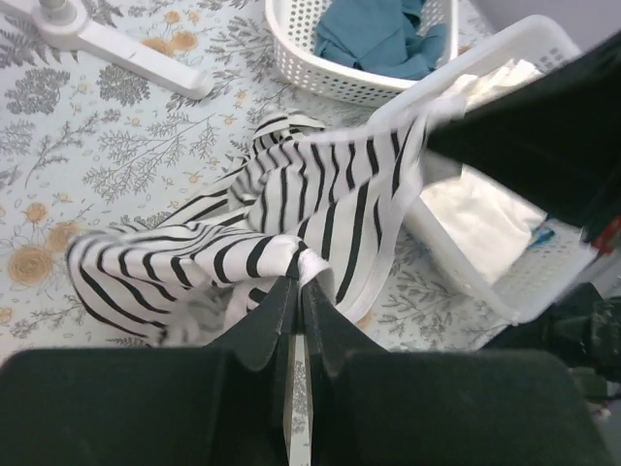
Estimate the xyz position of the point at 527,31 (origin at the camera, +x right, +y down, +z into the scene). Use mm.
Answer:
(290, -264, 485)

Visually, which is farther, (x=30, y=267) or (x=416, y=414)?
(x=30, y=267)

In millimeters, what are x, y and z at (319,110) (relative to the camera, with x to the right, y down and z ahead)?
(22, -167, 502)

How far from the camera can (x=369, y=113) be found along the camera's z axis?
51.8 centimetres

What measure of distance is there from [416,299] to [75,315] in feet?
1.246

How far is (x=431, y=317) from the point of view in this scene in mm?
466

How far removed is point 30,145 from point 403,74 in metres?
0.424

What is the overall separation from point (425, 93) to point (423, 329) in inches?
10.82

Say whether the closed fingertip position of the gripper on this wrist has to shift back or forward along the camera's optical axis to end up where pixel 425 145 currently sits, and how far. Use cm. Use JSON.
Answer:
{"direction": "forward", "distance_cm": 5.1}

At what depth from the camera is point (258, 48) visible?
1.660 ft

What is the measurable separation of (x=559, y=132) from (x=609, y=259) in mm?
533

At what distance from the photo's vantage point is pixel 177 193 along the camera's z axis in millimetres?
433

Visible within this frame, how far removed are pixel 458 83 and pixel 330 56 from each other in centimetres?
16.0

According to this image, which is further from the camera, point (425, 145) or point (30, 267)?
point (30, 267)

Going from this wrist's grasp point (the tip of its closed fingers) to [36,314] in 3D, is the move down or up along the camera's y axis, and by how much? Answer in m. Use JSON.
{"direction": "down", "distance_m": 0.059}

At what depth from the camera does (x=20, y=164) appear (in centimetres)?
40.3

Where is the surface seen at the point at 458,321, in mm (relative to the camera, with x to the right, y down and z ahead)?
(194, 106, 473)

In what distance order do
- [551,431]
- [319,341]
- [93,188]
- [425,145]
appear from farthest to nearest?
[93,188]
[425,145]
[319,341]
[551,431]

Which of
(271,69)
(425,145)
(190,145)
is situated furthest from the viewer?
(271,69)

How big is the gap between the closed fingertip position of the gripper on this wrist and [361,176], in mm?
107

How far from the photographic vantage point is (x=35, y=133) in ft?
1.359

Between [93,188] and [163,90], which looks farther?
[163,90]

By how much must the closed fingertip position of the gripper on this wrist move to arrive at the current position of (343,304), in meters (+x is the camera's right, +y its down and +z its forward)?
(0.026, 0.023, 0.081)

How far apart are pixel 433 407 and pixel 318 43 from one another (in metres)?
0.551

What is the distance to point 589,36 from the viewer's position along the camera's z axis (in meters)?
0.547

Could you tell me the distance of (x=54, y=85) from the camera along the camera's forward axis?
43.2cm

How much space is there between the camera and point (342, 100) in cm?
50.2
